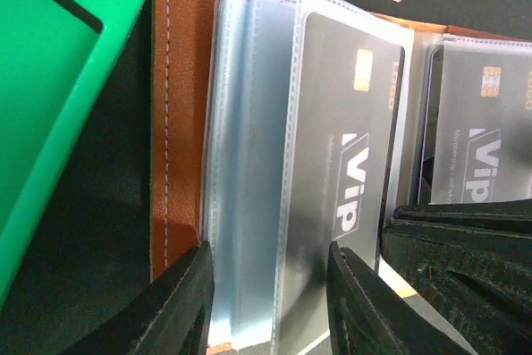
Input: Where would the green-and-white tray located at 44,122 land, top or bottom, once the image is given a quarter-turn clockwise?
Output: top
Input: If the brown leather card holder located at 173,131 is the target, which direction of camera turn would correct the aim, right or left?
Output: left
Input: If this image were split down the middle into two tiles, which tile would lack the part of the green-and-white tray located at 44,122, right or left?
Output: right
